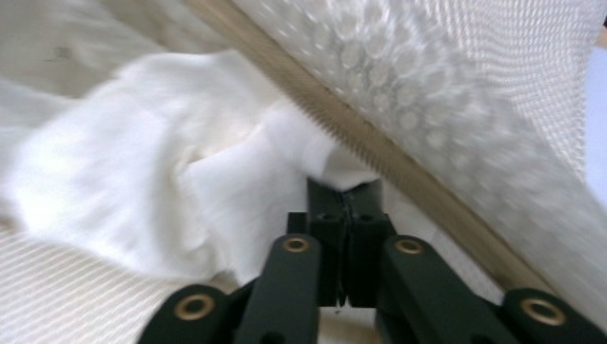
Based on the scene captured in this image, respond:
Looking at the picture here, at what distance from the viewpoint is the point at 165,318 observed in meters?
0.05

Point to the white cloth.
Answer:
[145,188]

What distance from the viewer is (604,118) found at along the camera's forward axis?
196 millimetres
